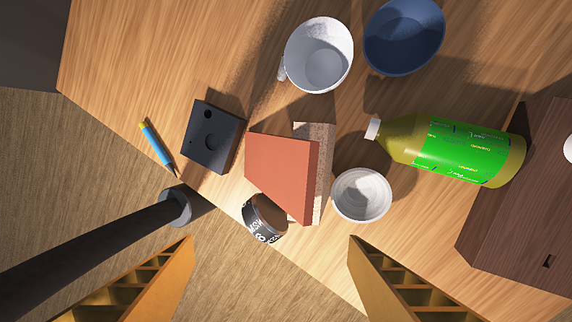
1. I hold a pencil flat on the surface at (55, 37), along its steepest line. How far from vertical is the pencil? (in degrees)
0
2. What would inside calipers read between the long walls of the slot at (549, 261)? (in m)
0.007
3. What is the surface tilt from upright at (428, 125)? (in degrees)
55
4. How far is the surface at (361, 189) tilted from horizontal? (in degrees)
0
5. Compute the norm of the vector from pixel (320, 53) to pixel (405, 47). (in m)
0.117
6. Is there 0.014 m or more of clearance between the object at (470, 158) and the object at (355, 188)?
yes
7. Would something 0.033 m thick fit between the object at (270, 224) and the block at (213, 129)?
yes
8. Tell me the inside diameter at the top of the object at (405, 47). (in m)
0.090
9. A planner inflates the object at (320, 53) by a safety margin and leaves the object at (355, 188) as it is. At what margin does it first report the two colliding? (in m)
0.116
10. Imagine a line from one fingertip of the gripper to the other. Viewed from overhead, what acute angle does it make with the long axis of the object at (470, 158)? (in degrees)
15
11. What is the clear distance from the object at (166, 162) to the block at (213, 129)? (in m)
0.046
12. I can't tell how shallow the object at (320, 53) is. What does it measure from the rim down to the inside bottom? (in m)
0.068
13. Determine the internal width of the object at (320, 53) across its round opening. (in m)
0.088
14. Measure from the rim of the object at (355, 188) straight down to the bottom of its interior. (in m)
0.037
